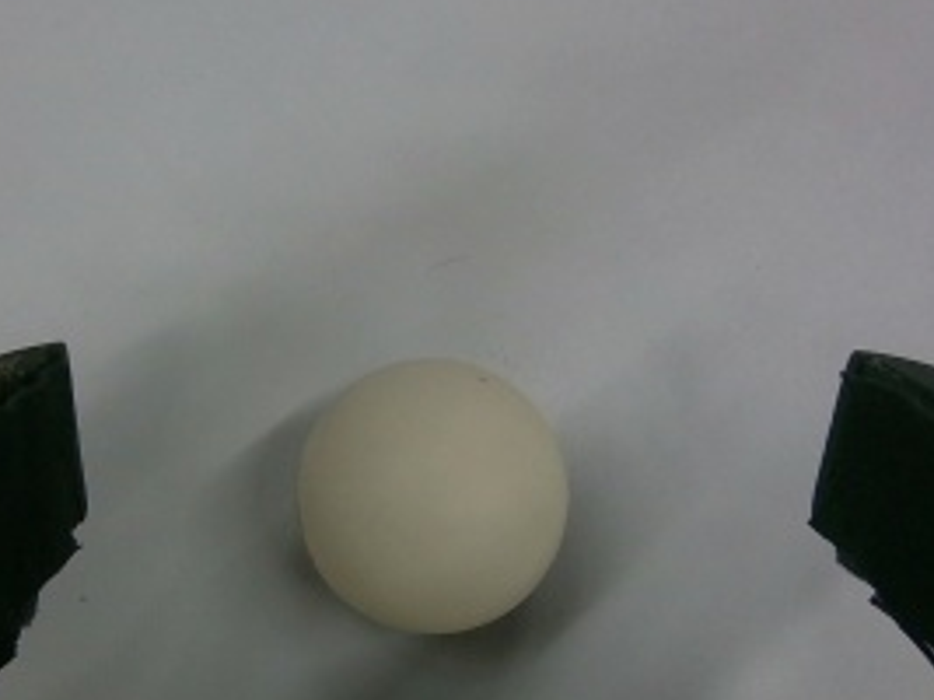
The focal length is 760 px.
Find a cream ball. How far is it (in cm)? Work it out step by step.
Location: (432, 495)
Edge pixels: (335, 594), (531, 399)
Apparent size = √((531 - 335)² + (594 - 399)²) = 276 px
Actual size ≈ 3.9 cm
Distance = focal length · actual size / apparent size = 760 · 3.9 / 276 = 10.7 cm
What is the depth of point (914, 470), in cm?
7.4
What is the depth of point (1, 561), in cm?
7.3
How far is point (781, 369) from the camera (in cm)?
14.4
